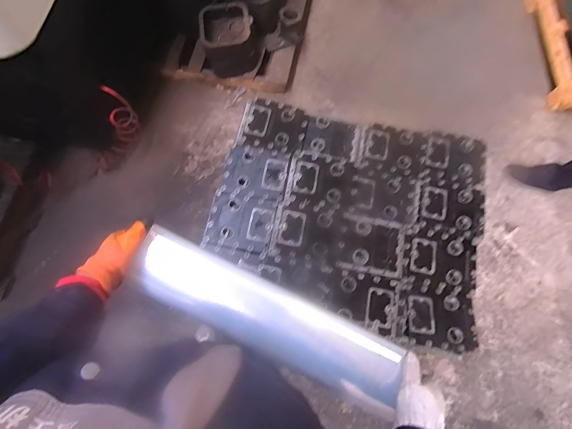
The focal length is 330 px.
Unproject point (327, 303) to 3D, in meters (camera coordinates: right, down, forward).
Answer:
(0.143, 0.314, 1.173)

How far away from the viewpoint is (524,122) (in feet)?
5.96

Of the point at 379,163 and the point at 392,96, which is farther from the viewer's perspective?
the point at 392,96

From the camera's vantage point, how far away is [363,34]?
1.87 meters

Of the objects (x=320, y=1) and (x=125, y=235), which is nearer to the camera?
(x=125, y=235)

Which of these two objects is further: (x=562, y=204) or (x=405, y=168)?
(x=562, y=204)

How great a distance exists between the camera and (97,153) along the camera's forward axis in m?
1.55

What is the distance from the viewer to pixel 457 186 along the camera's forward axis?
4.658 ft

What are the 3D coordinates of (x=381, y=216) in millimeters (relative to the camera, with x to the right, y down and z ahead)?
(375, 9, 1340)

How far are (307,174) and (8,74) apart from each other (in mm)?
1271

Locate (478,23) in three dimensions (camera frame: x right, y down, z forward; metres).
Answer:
(1.050, -1.049, 1.888)

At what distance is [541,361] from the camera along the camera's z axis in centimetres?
145.8

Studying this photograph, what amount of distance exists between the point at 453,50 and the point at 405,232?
1.16 meters

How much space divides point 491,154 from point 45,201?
2164 mm

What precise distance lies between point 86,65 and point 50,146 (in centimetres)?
48.1

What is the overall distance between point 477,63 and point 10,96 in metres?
2.30

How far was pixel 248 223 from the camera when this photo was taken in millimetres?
1295

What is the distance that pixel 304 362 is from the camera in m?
0.56

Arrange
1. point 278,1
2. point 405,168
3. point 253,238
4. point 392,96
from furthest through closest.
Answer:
point 392,96, point 278,1, point 405,168, point 253,238

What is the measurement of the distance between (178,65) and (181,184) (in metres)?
0.61

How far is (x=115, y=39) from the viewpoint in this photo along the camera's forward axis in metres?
1.43

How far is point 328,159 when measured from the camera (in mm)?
1374

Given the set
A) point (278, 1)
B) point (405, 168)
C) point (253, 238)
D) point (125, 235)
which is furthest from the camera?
point (278, 1)
